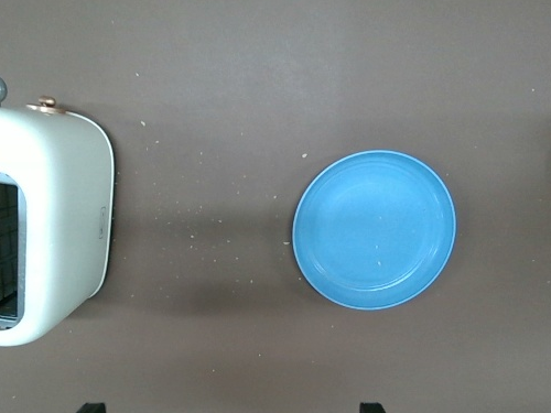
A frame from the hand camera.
To keep clear of the white toaster, which way should the gripper head, right or left, from the camera's view?
right
As a diptych made by cutting this image in two, which panel shows the blue plate at (374, 229), right or left?
right
To close up the packing gap between the gripper and the white toaster, which direction should the white toaster be pushed, as seen from the camera, left or right?
right
